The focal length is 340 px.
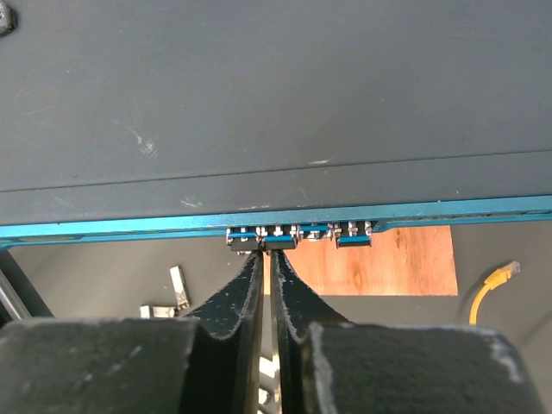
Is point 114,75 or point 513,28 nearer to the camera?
point 513,28

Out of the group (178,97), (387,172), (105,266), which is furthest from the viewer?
(105,266)

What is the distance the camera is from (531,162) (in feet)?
0.375

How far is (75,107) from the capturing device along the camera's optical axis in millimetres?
151

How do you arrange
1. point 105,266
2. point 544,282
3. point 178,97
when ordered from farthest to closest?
point 105,266
point 544,282
point 178,97

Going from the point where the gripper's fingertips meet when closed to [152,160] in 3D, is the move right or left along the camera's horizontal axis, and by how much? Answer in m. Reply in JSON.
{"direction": "left", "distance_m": 0.047}

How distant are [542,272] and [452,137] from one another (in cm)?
34.6

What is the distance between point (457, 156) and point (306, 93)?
0.199 feet

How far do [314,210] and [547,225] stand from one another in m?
0.383

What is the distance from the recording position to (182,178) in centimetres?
13.5

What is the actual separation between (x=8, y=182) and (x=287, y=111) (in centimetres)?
12.7

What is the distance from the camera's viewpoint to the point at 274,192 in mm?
127

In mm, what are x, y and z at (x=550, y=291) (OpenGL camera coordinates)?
(295, -88, -359)

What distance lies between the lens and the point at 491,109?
12.0 centimetres

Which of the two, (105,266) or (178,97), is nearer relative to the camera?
(178,97)

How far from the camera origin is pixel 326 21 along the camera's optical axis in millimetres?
139

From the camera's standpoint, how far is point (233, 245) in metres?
0.137

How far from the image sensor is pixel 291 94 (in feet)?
0.441

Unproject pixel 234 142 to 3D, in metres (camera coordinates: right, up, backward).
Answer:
(-0.017, 0.027, -0.134)

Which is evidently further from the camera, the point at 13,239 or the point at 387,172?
the point at 13,239

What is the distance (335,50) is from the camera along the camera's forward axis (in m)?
0.135

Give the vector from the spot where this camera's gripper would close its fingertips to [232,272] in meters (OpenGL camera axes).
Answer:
(-0.052, -0.061, -0.285)

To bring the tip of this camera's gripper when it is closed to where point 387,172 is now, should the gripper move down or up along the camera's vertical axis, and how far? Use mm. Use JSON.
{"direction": "up", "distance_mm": 33}

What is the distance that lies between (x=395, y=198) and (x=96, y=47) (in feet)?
0.492

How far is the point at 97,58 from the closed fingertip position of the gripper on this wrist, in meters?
0.120

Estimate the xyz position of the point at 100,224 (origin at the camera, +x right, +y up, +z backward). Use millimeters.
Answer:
(-71, -6, -136)
